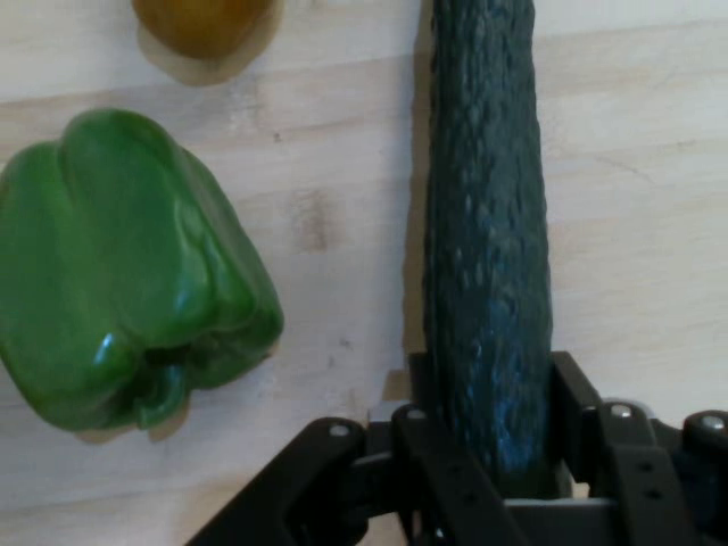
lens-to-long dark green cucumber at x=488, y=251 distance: 17 cm
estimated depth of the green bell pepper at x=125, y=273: 17 cm
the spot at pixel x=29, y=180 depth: 19 cm
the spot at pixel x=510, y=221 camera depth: 17 cm
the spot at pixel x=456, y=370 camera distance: 16 cm
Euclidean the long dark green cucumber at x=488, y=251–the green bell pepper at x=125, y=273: 9 cm
